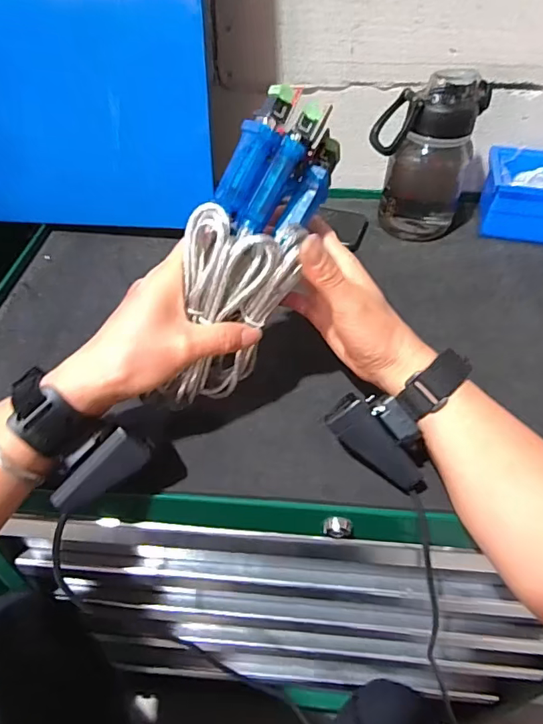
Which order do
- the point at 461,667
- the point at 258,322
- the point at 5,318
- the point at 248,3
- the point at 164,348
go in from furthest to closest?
the point at 461,667
the point at 248,3
the point at 5,318
the point at 258,322
the point at 164,348

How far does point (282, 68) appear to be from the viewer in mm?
577

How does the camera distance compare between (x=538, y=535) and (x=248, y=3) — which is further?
(x=248, y=3)

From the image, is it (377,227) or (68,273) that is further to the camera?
(377,227)

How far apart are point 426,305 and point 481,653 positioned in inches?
17.60

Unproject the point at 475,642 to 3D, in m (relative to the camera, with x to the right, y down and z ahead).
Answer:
(0.250, 0.348, 0.627)

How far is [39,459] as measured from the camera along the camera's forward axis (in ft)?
0.984

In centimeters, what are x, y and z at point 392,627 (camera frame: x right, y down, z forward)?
(13.4, 29.9, 56.4)

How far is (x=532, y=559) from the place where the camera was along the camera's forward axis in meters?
0.305

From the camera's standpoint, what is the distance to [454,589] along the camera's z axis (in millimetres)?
482

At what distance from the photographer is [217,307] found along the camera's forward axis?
0.331m

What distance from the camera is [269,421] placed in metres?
0.401

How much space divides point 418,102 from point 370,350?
0.329m

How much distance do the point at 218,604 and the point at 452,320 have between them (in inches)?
15.92

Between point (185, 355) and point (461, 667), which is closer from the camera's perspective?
point (185, 355)

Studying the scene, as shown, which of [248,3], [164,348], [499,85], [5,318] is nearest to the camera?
[164,348]

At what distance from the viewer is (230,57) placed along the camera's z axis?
57.4 cm

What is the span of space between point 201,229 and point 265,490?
192 millimetres

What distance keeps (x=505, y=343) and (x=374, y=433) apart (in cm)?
23.0

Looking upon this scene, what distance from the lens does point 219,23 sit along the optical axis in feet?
1.812

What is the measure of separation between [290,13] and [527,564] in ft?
1.886

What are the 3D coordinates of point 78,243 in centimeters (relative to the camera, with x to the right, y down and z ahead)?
(-23.6, -14.4, 58.0)

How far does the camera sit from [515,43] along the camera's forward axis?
1.832 ft
